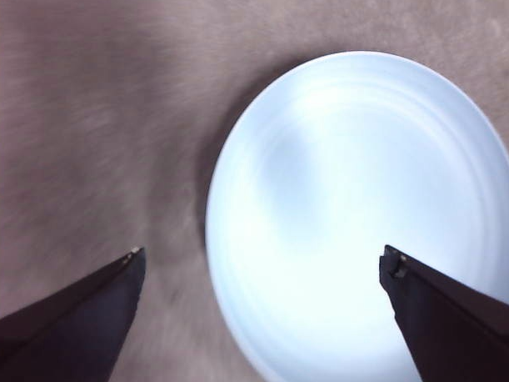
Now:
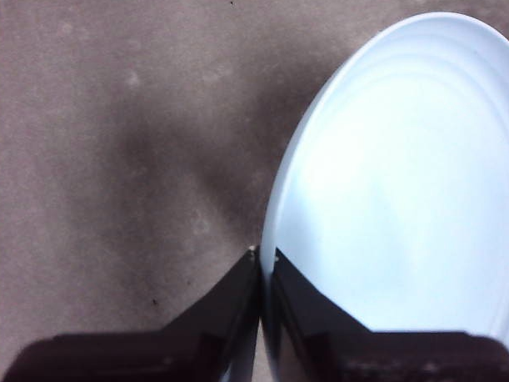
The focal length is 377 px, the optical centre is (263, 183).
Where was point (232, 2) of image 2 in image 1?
out of view
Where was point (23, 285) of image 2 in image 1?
out of view
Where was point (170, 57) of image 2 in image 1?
out of view
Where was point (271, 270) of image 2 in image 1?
on the gripper
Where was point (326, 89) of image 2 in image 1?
moved
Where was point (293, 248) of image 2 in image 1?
moved
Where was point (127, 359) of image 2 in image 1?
on the gripper
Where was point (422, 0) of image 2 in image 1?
out of view
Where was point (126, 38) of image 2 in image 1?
out of view
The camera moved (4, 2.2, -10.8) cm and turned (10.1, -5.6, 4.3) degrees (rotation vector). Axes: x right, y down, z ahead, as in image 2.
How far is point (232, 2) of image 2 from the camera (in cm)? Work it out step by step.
Match in image 1: out of view, so can't triangulate
Depth by eye ~ 40.1 cm
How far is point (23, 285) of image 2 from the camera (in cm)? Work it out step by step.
Match in image 1: out of view, so can't triangulate
Depth by eye ~ 29.3 cm
